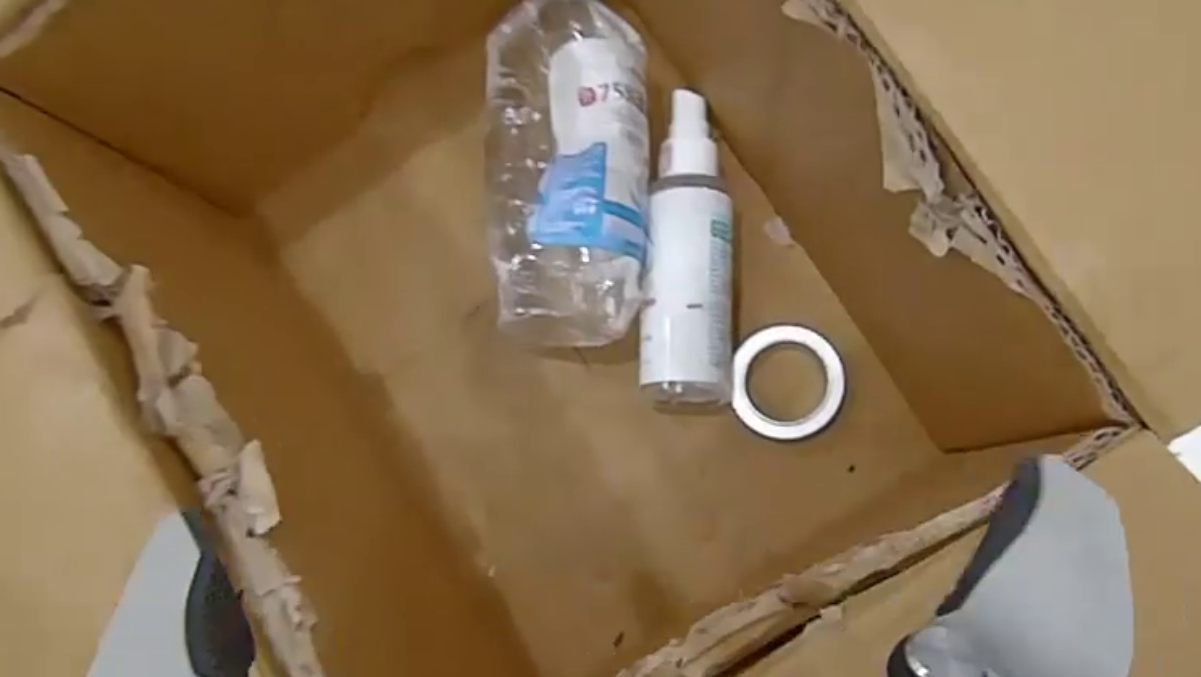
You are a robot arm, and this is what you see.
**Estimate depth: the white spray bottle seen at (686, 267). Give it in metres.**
0.325

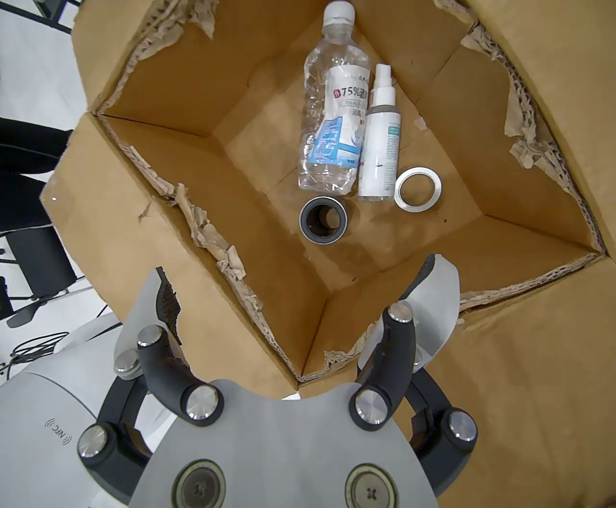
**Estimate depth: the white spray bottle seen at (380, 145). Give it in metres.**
0.233

